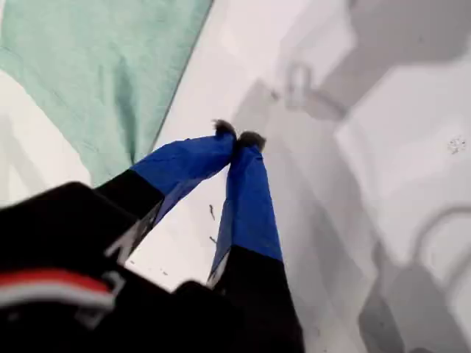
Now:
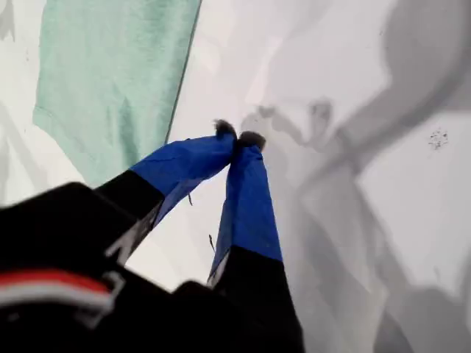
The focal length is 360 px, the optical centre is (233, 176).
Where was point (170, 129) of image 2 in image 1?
[174, 96]
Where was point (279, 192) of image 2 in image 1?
[286, 174]
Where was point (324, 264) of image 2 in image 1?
[323, 244]
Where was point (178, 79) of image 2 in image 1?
[189, 46]
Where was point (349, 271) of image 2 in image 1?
[346, 253]
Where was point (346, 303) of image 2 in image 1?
[339, 279]
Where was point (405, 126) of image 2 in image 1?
[423, 131]
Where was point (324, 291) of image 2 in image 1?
[318, 267]
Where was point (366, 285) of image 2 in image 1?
[360, 266]
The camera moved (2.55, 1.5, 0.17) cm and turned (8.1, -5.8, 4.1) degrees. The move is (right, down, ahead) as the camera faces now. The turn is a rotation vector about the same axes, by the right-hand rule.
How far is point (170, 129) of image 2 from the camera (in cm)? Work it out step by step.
In image 1: (174, 96)
Lens distortion: small
With the camera's turn undone = (174, 96) rotated by (-8.1, 5.8, -4.1) degrees = (208, 152)
Shift in x = 208 - 170 = 38 px
Pixels from centre = 208 - 233 = -25 px
Depth = (focal length * move right - pixels from centre * move ahead) / shift = (360 * 2.55 - (-25) * 0.17) / 38 = (918 - (-4.25)) / 38 = 922.25 / 38 = 24.3 cm
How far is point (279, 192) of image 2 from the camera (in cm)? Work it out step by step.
In image 1: (286, 174)
Lens distortion: small
With the camera's turn undone = (286, 174) rotated by (-8.1, 5.8, -4.1) degrees = (326, 220)
Shift in x = 326 - 279 = 47 px
Pixels from centre = 326 - 233 = 93 px
Depth = (focal length * move right - pixels from centre * move ahead) / shift = (360 * 2.55 - 93 * 0.17) / 47 = (918 - 15.81) / 47 = 902.19 / 47 = 19.2 cm
